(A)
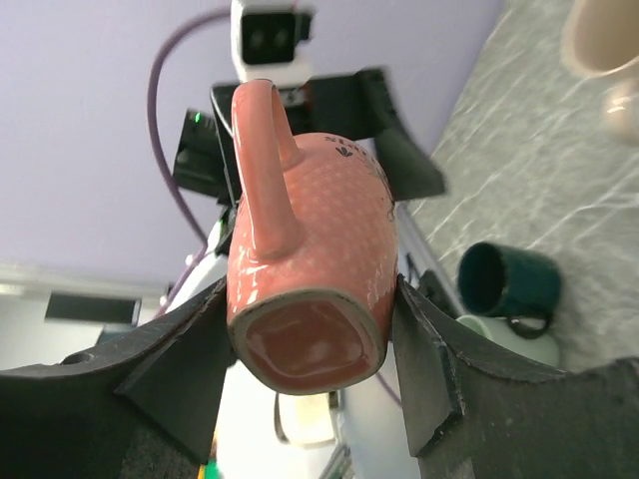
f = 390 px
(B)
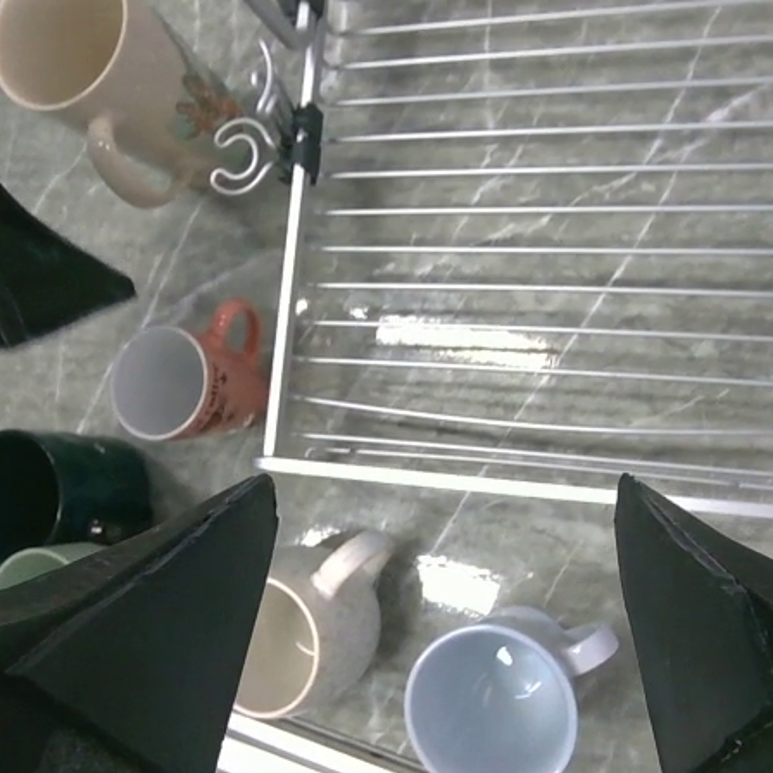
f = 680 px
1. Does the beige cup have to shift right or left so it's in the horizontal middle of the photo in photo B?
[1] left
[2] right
[2] right
